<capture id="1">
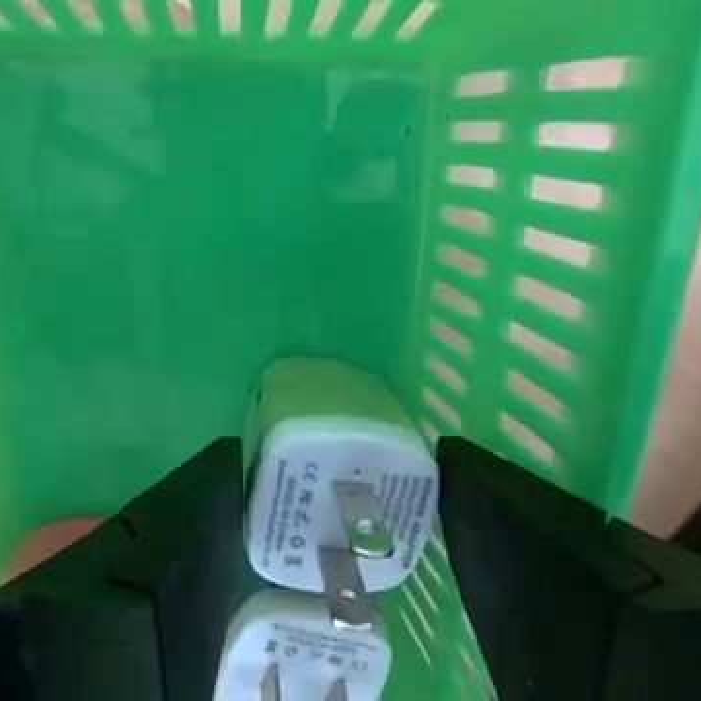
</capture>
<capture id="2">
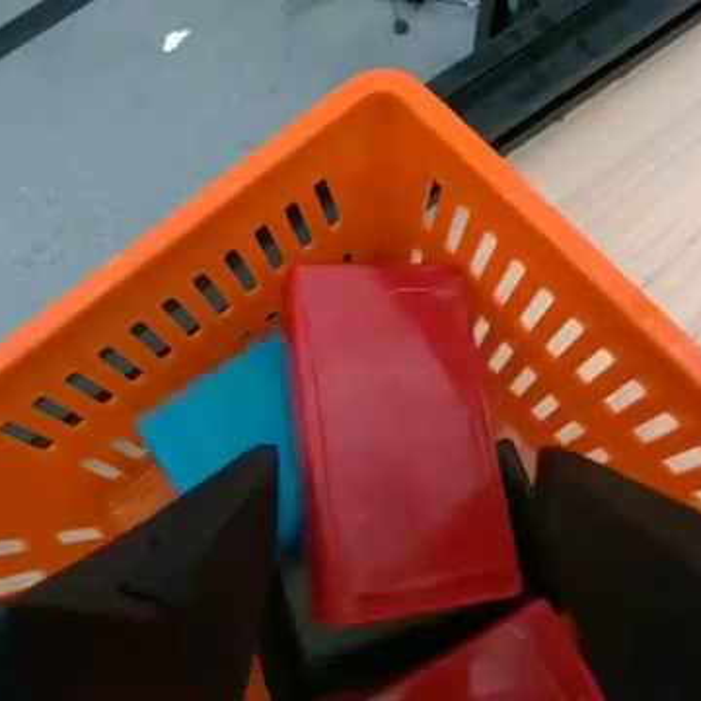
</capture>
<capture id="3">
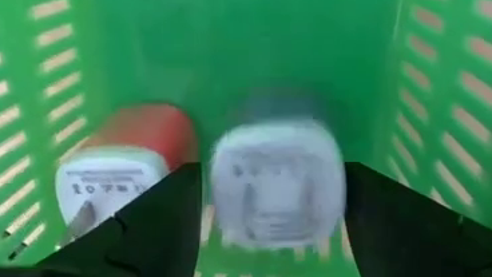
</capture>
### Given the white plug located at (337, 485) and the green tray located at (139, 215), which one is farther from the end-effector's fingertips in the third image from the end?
The green tray

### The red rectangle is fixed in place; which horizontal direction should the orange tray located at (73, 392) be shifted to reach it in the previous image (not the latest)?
Right

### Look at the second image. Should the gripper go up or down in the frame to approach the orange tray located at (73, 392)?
Up

